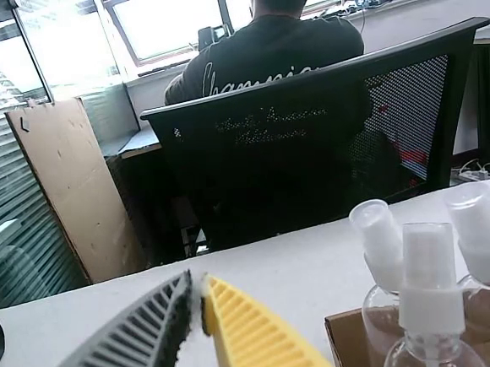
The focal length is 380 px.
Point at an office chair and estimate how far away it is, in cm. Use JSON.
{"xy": [304, 136], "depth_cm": 56.3}
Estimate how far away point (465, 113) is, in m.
2.02
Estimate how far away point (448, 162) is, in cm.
63.8
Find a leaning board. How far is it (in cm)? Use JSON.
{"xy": [68, 186], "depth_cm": 109.8}
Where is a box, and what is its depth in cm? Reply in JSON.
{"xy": [354, 337], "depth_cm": 25.8}
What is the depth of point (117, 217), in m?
1.35
